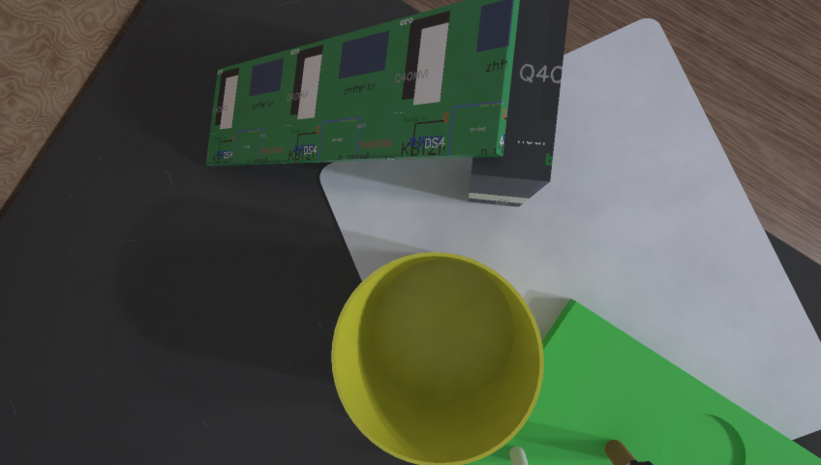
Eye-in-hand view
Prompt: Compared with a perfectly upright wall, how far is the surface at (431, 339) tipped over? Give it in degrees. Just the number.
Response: 90

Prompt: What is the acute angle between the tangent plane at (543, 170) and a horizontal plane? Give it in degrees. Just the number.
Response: 0

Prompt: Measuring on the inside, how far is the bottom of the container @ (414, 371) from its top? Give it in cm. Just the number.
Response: 9.0

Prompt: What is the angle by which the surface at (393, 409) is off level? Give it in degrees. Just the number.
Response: 88

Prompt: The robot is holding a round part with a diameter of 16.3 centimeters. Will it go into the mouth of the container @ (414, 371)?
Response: No.

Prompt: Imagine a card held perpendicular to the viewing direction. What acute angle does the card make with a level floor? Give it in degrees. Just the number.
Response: 7

